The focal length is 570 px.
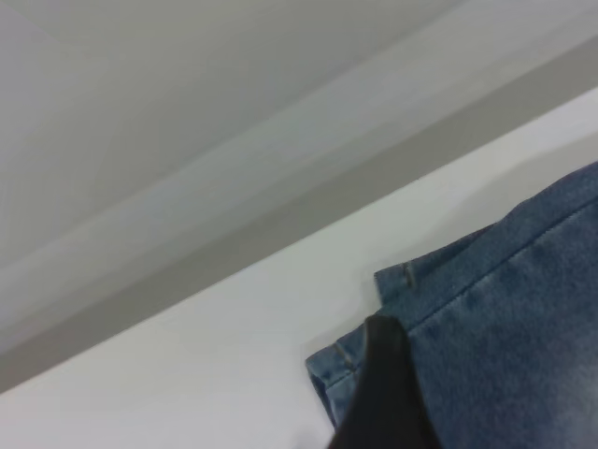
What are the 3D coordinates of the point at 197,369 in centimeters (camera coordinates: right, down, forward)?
(-5.7, 7.4, 30.6)

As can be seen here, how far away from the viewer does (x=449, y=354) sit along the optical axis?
0.27 metres

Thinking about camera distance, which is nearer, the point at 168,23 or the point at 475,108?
the point at 168,23

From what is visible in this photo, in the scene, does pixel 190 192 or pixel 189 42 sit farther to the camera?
pixel 190 192

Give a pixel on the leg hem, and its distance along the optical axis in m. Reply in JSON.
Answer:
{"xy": [393, 309], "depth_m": 0.283}

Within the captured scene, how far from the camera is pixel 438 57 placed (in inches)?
12.56

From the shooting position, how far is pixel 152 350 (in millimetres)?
315

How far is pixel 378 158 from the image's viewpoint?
343 mm

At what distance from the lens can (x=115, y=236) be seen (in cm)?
33.9

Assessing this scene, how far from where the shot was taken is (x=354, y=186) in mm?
333

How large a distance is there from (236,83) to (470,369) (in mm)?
173

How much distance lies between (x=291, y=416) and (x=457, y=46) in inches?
8.52

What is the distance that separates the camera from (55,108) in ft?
0.81

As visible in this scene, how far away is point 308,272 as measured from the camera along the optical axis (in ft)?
1.01

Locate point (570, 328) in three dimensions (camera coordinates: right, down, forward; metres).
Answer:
(0.118, 0.044, 0.258)

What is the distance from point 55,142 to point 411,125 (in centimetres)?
19.8
